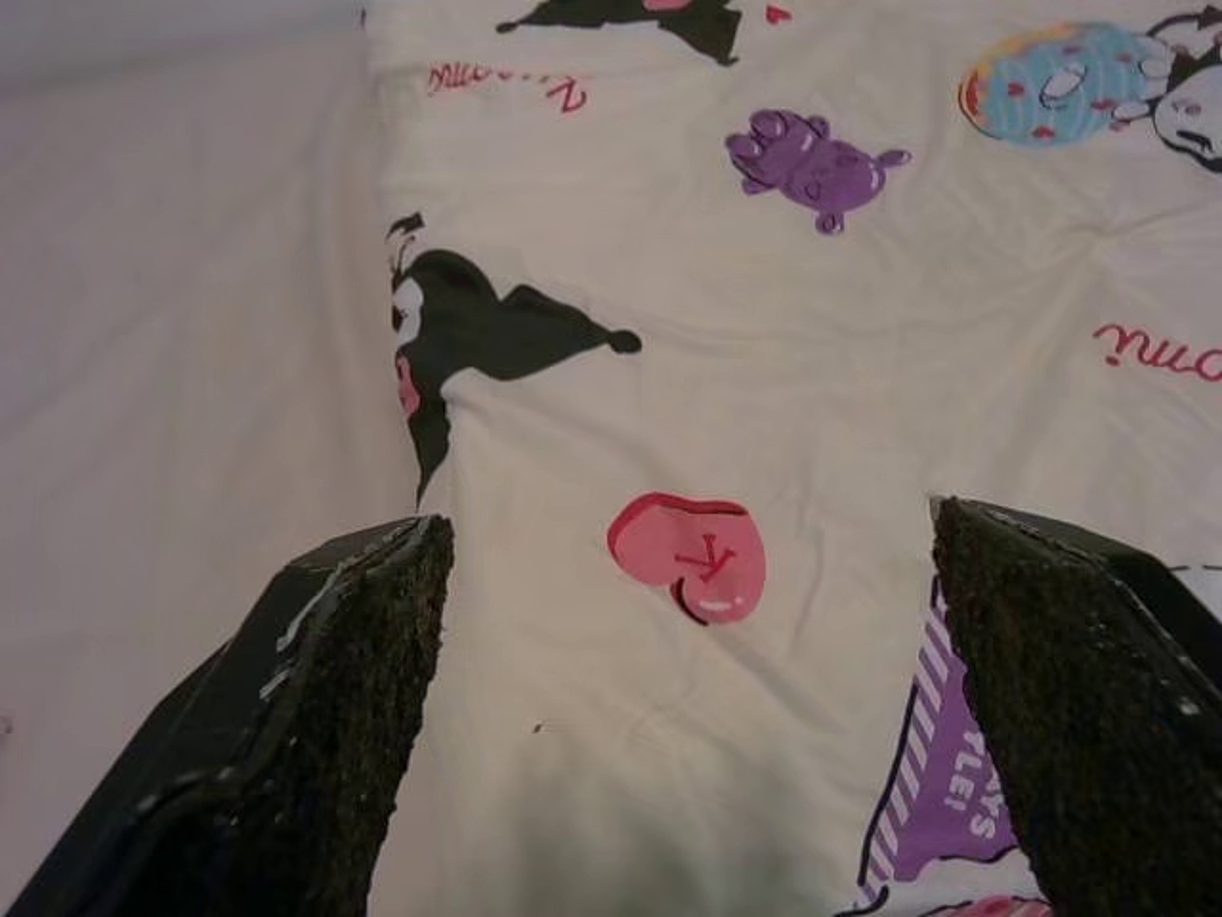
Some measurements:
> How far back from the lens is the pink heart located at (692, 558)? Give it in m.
The pink heart located at (692, 558) sits about 0.348 m away.
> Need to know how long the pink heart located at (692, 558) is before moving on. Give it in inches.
About 2.9 in, I think.
